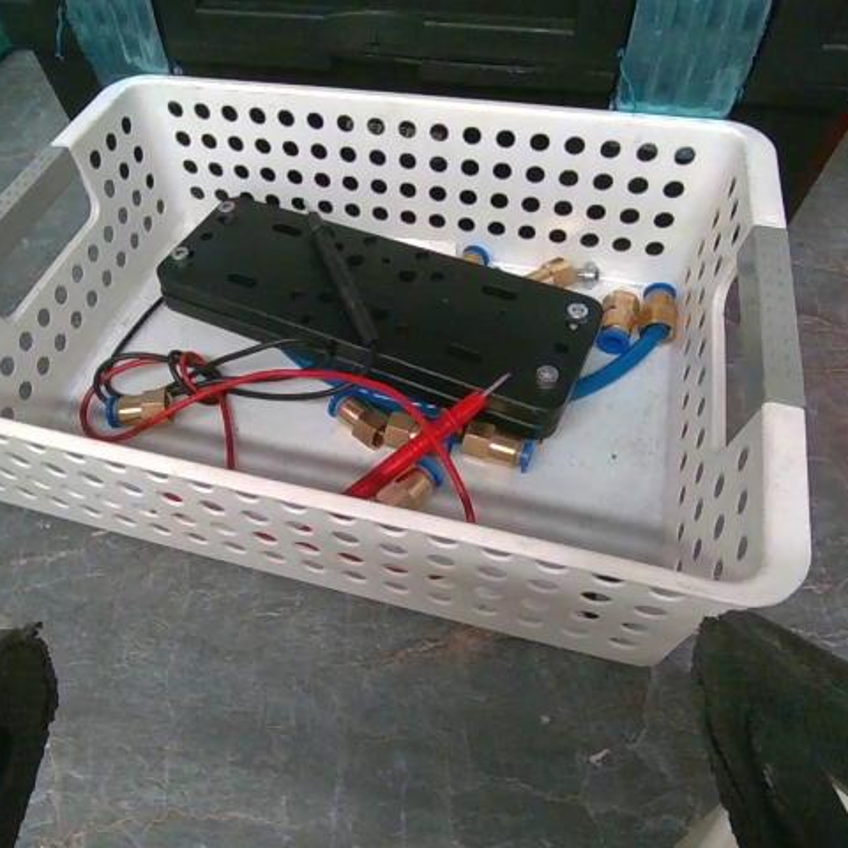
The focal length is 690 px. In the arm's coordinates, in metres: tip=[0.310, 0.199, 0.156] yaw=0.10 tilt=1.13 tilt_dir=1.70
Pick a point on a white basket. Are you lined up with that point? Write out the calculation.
White basket: pixel (647, 522)
Spot straight below the gripper: (383, 817)
Error right in the image ≈ 0.102 m
Error up in the image ≈ 0.097 m
Image right, in the arm's axes = (cos(yaw), sin(yaw)) = (cos(0.10), sin(0.10)) = (0.995, 0.100)
Image up, in the arm's axes = (-sin(yaw), cos(yaw)) = (-0.100, 0.995)
Move = error right × image right + error up × image up = 0.102 × (0.995, 0.100) + 0.097 × (-0.100, 0.995) = (0.092, 0.107) m
New position = tip + move = (0.310, 0.199) + (0.092, 0.107) = (0.402, 0.306) m
Distance to move = √(0.092² + 0.107²) = 0.141 m
Lined up (within 0.02 m)? 0.141 ≥ 0.02, so no
